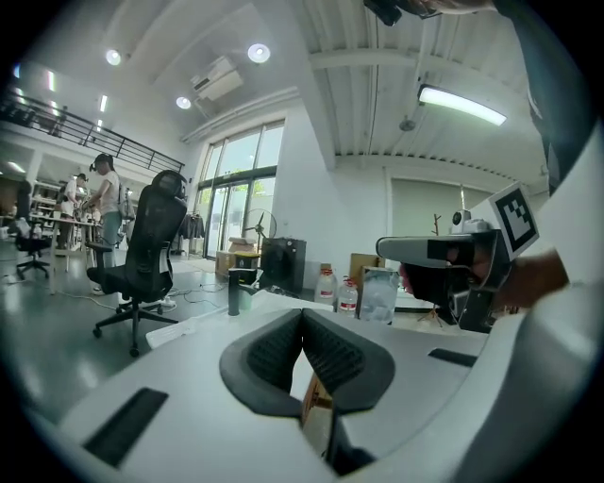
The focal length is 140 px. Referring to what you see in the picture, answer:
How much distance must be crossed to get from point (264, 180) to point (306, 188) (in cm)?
140.7

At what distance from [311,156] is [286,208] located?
134.7 cm

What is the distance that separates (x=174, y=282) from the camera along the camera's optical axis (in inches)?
70.04

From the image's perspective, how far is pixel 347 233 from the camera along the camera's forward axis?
2.65 m

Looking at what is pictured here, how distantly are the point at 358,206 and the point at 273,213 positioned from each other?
1.82 meters

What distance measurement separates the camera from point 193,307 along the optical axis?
1.27 metres

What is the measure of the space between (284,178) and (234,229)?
6.809ft

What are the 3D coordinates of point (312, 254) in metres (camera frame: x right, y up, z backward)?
(0.219, -0.279, -2.829)

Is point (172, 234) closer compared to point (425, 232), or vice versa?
point (172, 234)

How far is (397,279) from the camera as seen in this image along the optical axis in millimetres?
1844

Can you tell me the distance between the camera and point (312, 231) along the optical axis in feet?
9.38

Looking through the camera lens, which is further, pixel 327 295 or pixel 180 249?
pixel 180 249

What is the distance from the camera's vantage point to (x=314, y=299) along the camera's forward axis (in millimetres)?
2072

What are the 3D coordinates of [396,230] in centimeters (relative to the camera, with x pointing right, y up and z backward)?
(179.8, 18.2, -242.6)

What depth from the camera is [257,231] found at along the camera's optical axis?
9.468ft

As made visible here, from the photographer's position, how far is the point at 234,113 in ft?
11.78

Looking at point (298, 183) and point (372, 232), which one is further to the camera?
point (298, 183)

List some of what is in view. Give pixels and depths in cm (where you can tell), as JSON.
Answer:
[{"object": "faucet", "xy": [234, 291], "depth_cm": 50.6}, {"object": "fallen bottle", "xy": [179, 330]}]
